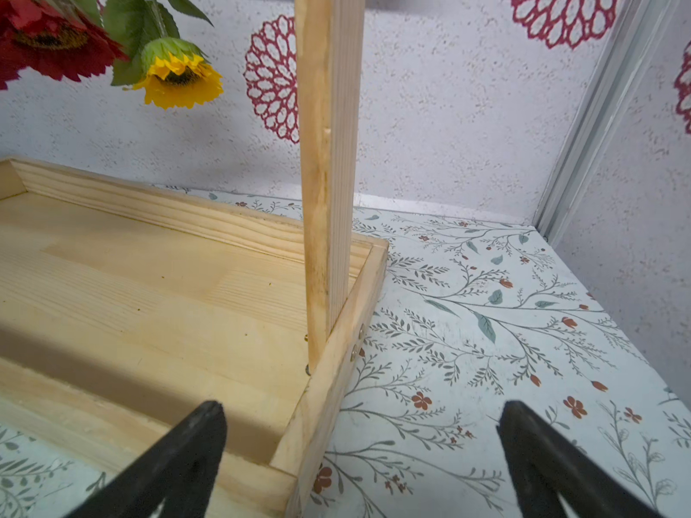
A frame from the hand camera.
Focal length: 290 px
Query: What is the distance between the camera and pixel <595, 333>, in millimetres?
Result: 298 mm
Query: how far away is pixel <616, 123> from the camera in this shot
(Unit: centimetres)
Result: 38.5 cm
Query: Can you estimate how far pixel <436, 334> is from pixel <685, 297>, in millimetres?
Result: 273 mm
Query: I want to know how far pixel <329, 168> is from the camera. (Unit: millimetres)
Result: 145 mm
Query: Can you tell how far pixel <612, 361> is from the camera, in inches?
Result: 10.7 in
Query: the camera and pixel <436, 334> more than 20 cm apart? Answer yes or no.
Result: Yes
